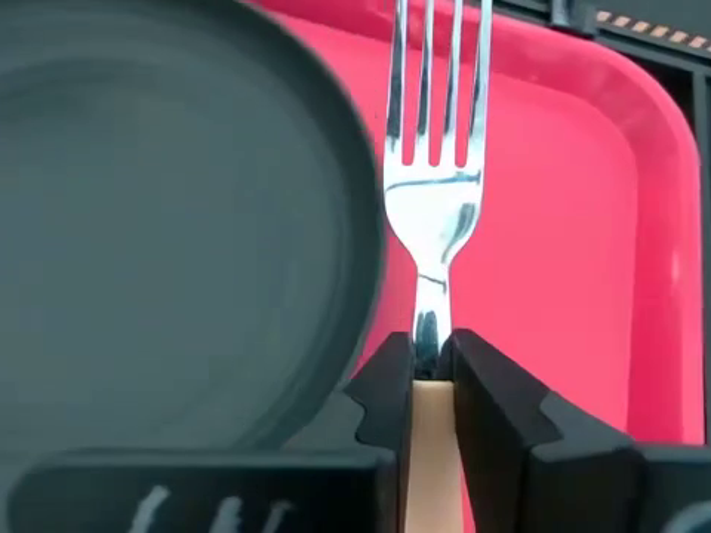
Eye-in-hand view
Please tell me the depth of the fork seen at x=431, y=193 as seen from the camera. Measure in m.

The fork seen at x=431, y=193 sits about 0.116 m away.

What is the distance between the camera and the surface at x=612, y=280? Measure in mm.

It's 225 mm away.

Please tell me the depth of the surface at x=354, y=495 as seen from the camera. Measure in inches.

Looks like 1.4 in.

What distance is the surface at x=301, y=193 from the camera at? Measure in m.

It's 0.205 m away.

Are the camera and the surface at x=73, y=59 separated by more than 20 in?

no

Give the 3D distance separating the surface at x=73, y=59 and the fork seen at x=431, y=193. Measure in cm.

19.9 cm

